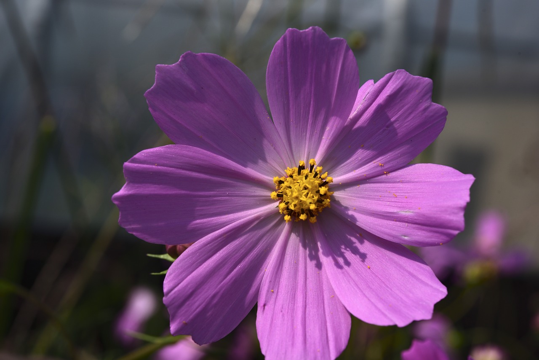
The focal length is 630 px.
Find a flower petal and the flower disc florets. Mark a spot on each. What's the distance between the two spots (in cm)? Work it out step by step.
Flower petal: at (186, 194), depth ≈ 13.8 cm
Flower disc florets: at (302, 192), depth ≈ 14.6 cm
Difference across the image ≈ 2.6 cm
Depth difference = 14.6 - 13.8 = 0.8 cm
Total distance = sqrt(difference across the image^2 + depth difference^2) = sqrt(2.6^2 + 0.8^2) = 2.7 cm
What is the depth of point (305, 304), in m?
0.14
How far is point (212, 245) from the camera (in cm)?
13.7
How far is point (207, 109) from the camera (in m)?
0.14
